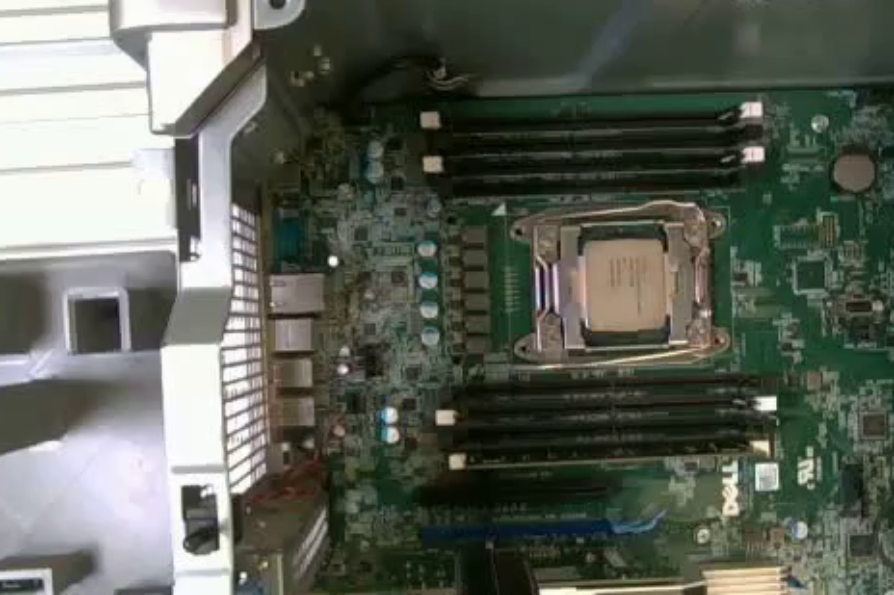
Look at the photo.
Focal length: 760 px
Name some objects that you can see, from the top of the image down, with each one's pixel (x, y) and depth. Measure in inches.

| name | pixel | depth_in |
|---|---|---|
| black cable | [434, 70] | 12.7 |
| silver computer processor | [615, 285] | 13.9 |
| black cable | [201, 538] | 8.4 |

